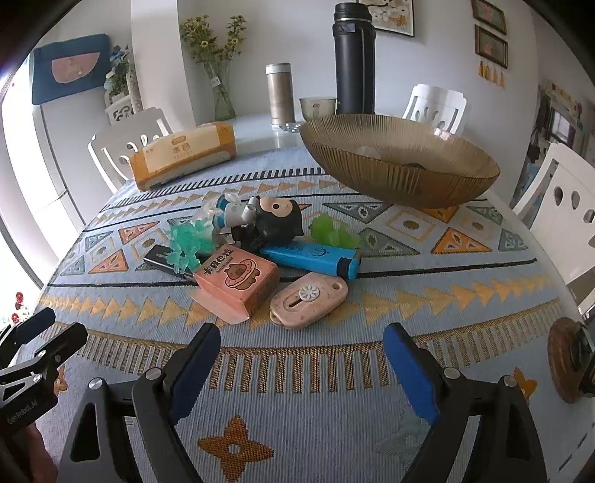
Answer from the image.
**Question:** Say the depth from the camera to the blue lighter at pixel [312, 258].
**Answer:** Roughly 17 centimetres.

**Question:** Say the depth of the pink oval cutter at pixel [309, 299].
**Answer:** Roughly 15 centimetres.

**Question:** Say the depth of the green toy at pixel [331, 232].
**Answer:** Roughly 18 centimetres.

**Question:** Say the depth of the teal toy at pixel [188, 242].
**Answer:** Roughly 17 centimetres.

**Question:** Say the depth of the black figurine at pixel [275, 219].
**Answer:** Roughly 16 centimetres.

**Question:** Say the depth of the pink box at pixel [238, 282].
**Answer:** Roughly 15 centimetres.

